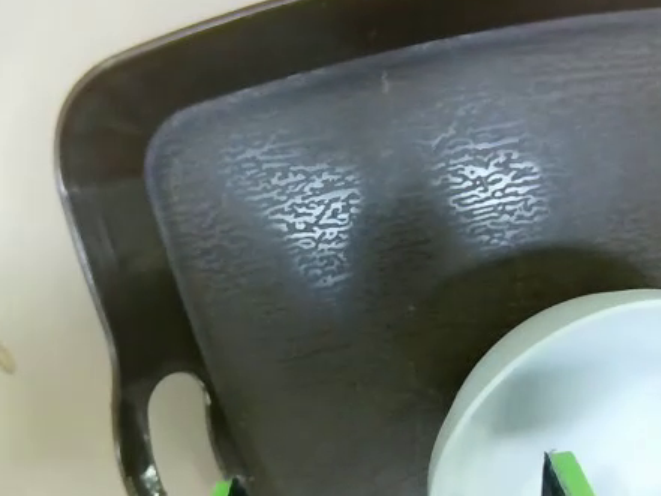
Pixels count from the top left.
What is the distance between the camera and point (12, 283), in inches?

Around 6.7 in.

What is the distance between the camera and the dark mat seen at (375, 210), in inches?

Around 6.6 in.

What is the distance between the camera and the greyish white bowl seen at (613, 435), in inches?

Around 6.2 in.

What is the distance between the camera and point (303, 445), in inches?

Around 7.4 in.

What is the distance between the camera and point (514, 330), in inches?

Around 6.5 in.

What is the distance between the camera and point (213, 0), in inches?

Around 6.0 in.

